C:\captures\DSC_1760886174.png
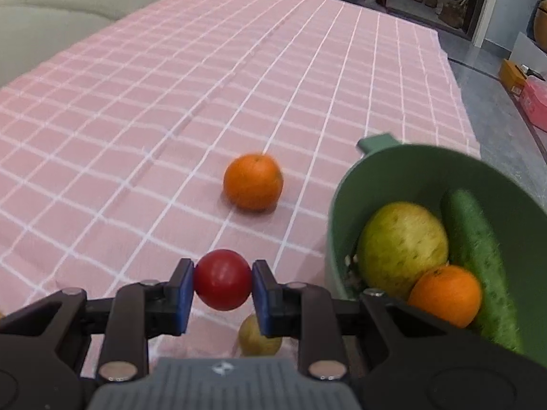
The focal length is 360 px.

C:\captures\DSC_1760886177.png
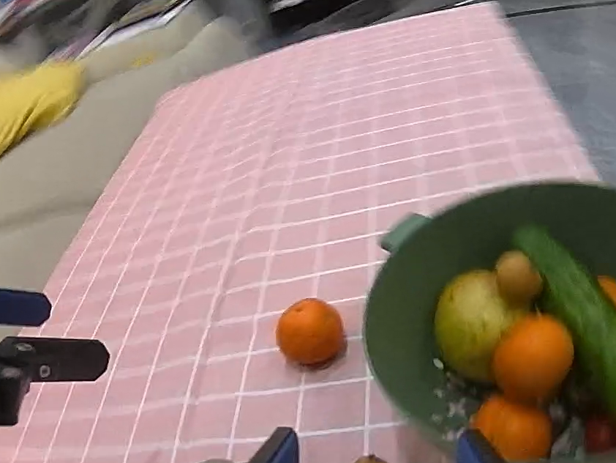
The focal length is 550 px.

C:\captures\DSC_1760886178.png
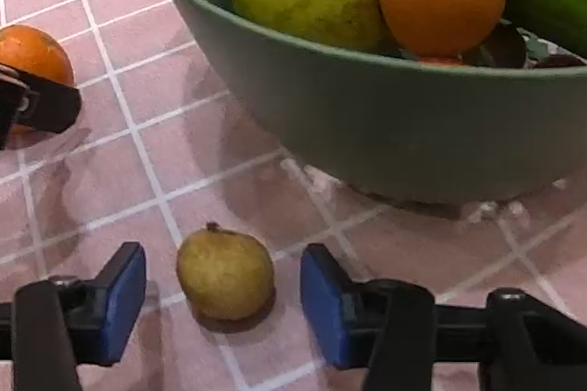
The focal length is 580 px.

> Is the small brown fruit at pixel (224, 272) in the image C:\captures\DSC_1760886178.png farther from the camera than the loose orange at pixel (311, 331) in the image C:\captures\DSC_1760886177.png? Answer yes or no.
No
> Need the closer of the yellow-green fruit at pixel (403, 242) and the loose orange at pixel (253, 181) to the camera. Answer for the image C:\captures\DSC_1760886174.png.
yellow-green fruit
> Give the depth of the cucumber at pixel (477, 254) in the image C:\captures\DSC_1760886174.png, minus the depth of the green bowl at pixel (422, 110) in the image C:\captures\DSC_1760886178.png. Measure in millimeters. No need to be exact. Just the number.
63
